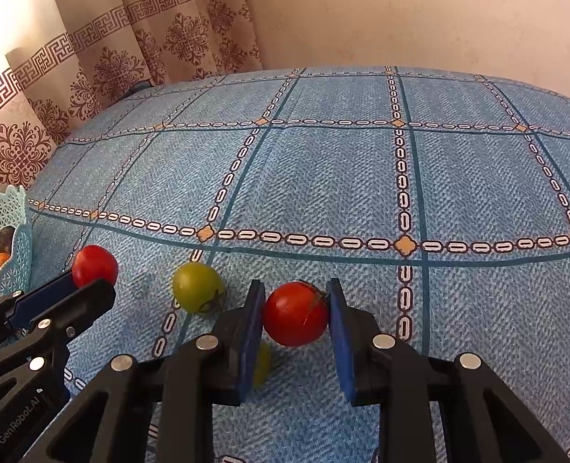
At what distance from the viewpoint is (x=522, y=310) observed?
11.0 cm

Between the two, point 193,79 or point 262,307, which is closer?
point 262,307

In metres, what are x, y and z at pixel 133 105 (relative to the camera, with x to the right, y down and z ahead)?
(-0.250, -0.202, 0.391)

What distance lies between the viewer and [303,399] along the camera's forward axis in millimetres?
117

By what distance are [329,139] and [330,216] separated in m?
0.08

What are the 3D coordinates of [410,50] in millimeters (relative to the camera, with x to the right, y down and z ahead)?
(407, -587, 733)

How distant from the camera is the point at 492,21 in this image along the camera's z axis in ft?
1.75

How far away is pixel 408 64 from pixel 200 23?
2.177ft

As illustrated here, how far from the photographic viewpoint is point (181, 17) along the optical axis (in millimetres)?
509

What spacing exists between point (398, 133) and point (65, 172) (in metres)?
0.40

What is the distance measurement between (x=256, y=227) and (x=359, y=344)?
0.12 m

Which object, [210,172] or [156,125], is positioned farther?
[156,125]

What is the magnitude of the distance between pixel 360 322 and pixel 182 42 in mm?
737

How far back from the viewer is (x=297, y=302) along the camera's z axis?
110 mm

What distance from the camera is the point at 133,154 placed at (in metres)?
0.27

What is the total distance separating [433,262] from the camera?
0.473 feet

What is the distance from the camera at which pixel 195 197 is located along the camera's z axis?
213 millimetres

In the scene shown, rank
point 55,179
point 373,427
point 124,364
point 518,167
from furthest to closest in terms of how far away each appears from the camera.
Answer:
1. point 55,179
2. point 518,167
3. point 373,427
4. point 124,364

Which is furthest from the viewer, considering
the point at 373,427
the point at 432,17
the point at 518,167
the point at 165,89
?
the point at 432,17

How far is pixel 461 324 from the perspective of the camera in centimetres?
12.0

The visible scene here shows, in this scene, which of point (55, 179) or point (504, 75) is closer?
point (55, 179)

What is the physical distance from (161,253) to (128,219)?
5.5 centimetres

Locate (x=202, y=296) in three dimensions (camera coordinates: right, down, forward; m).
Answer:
(-0.042, 0.033, 0.140)
